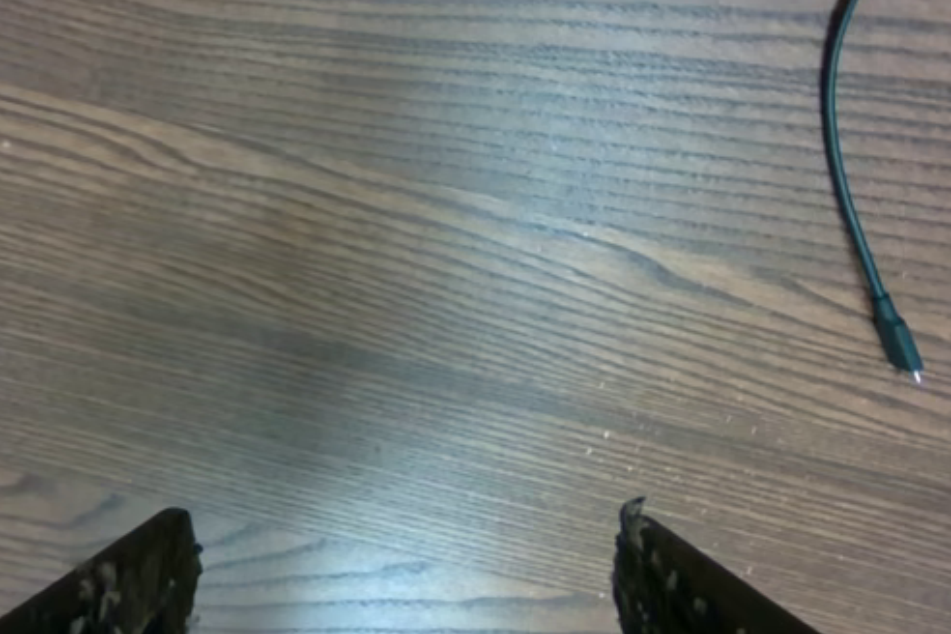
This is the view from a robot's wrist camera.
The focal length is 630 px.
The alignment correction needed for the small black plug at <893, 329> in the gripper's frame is 204 mm to the right and 46 mm down.
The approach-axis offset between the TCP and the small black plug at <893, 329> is 164 mm.
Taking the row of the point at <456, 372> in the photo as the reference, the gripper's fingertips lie below it.
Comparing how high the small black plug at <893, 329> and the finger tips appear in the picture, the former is higher.
